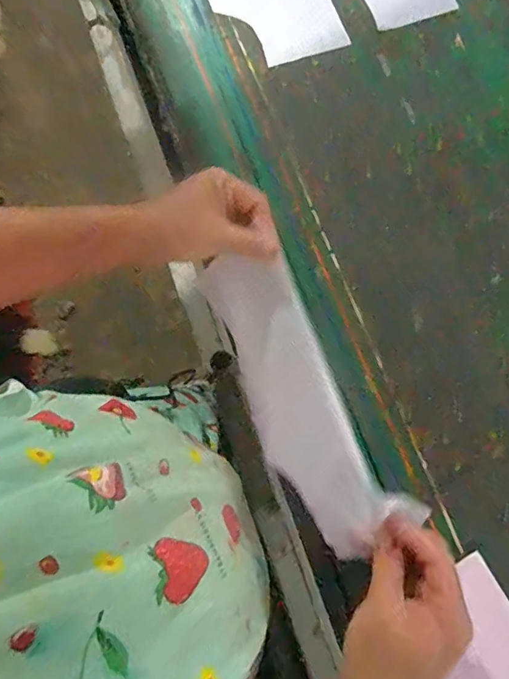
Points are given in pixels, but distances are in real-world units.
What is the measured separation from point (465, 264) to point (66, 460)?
0.44 metres

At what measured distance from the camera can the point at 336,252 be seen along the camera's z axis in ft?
1.83

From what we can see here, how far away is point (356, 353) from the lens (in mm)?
534

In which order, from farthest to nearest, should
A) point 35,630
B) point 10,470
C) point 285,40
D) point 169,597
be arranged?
point 285,40
point 169,597
point 10,470
point 35,630

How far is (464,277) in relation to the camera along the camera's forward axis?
0.53m

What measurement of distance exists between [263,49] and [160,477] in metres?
0.54

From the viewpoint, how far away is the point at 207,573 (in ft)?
1.19

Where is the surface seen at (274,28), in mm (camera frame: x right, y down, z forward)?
(26, -415, 607)

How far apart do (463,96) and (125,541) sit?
595mm

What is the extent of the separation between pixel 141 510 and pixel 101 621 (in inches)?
2.51

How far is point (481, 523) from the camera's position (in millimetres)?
503

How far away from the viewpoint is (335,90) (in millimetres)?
585

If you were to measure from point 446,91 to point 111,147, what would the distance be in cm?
101.7

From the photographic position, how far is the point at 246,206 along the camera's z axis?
1.422 ft

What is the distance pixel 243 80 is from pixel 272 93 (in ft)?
0.15

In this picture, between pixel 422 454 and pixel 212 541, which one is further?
pixel 422 454

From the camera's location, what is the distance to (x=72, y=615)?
0.916 feet

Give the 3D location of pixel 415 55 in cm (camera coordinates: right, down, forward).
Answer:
(20.8, -36.7, 58.2)

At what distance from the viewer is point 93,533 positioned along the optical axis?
30.3cm

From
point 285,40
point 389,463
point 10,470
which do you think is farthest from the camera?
point 285,40

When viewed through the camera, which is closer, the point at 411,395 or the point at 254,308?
the point at 254,308

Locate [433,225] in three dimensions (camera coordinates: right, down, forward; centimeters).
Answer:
(20.6, -13.1, 54.0)

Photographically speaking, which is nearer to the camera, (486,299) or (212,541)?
(212,541)
